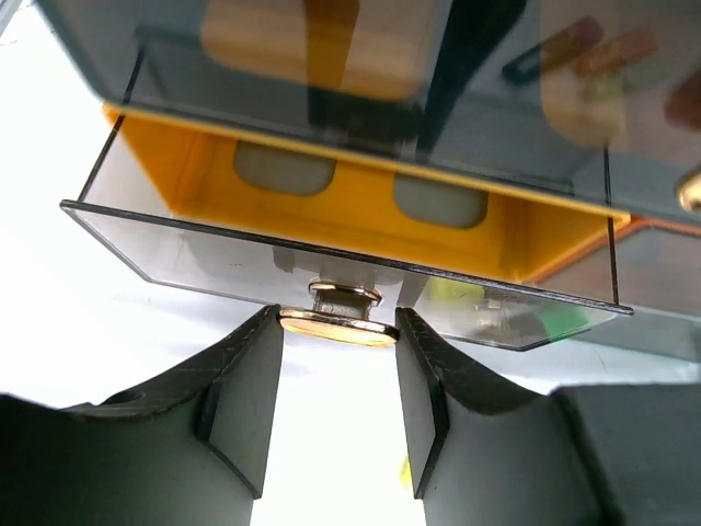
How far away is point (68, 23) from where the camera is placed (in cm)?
9.4

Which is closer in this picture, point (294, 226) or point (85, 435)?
point (85, 435)

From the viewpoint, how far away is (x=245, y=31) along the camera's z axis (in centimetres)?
9.0

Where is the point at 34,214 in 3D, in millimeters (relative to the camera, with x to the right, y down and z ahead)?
(-198, -34, 263)

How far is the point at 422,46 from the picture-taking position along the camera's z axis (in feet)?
0.289

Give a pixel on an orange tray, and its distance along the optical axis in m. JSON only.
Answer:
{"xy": [330, 202], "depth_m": 0.192}

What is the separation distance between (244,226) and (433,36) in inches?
4.74

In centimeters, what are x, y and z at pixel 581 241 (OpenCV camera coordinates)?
(8.0, -1.0, 15.1)

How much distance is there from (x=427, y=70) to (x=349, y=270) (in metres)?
0.053

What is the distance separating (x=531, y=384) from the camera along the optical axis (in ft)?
0.874

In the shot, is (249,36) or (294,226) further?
(294,226)

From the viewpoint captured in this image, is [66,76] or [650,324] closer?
[650,324]

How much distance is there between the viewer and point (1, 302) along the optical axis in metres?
0.245

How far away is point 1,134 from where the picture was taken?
280 millimetres

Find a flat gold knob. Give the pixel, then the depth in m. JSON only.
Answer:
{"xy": [337, 324], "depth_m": 0.128}

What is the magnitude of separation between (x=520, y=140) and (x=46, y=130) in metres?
0.308

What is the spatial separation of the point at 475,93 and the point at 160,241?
9.0 centimetres

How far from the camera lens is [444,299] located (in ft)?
0.424

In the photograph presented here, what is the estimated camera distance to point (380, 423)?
9.77 inches
